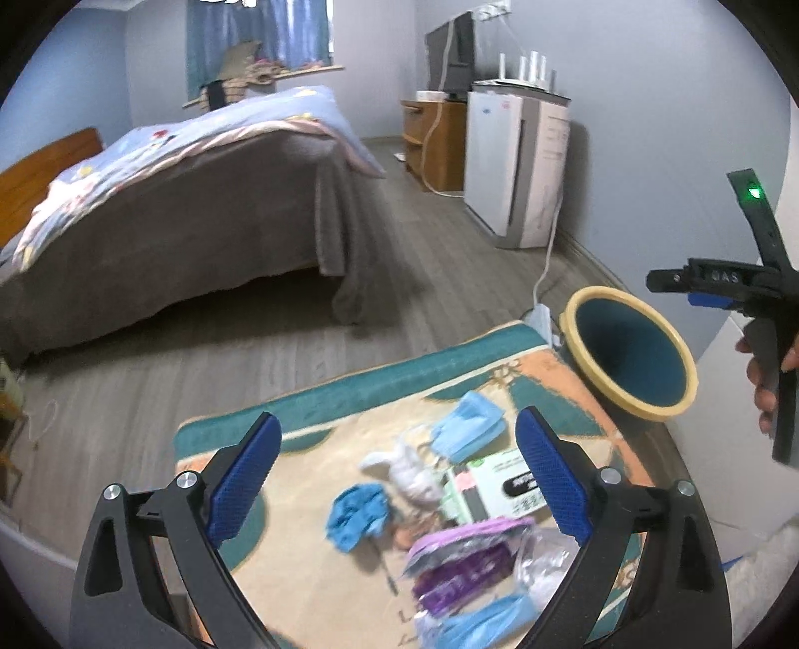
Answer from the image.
How much length does the blue face mask seen at (475, 422) have? A rough figure will do. Tell me briefly. Maybe 3 in.
What is the distance between the camera and the blue face mask seen at (475, 422)? A rough figure will do. Tell me briefly. Somewhere near 12 in.
how far away is the rug seen at (292, 580) from the camera in this shot
A rough figure will do. Tell me briefly. 8 in or so.
